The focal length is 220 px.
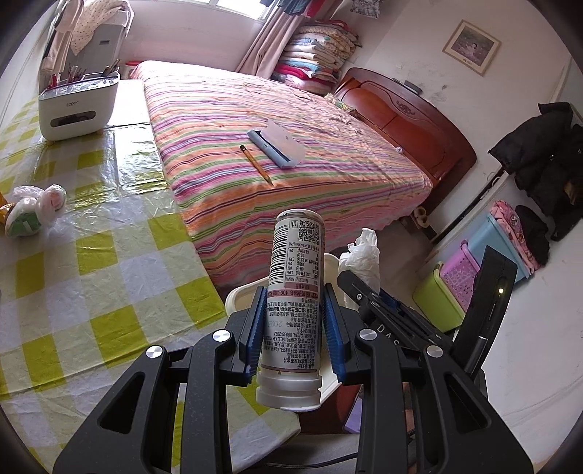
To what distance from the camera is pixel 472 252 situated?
0.91 meters

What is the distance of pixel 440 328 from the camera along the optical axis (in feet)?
3.53

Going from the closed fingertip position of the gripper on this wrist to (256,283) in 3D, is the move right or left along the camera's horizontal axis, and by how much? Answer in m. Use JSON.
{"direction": "left", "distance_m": 0.044}

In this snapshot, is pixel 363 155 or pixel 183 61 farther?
pixel 183 61

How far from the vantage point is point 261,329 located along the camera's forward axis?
0.09 meters

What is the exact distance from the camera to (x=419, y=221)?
5.901 ft

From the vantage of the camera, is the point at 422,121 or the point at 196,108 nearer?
the point at 196,108

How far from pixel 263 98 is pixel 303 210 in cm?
105.3

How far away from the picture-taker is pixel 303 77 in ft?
6.65

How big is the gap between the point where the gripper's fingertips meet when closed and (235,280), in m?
0.45

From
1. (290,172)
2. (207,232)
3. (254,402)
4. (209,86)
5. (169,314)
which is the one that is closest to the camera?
(254,402)

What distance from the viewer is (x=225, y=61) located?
2.02 m

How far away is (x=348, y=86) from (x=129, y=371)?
2.76m

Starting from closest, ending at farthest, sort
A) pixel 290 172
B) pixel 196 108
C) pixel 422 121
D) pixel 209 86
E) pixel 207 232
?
pixel 207 232 < pixel 290 172 < pixel 196 108 < pixel 209 86 < pixel 422 121

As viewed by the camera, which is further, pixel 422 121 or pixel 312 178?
pixel 422 121

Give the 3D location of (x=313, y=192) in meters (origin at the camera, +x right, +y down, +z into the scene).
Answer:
(0.052, -0.114, 0.541)

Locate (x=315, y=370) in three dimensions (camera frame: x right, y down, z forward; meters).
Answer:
(0.010, 0.060, 0.090)

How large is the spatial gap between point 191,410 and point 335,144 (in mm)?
946

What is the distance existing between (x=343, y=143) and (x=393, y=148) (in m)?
1.10

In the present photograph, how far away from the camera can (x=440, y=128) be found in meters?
1.58

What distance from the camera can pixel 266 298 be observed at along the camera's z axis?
10.8 cm

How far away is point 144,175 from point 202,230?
0.476 ft

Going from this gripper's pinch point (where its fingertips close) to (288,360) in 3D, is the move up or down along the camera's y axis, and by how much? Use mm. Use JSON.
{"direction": "down", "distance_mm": 18}

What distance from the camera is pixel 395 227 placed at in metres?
1.75

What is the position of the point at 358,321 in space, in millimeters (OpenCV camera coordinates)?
(28, 36, 90)

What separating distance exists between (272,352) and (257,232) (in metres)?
0.39

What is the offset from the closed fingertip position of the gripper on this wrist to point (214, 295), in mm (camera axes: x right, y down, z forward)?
(-91, 31, 115)
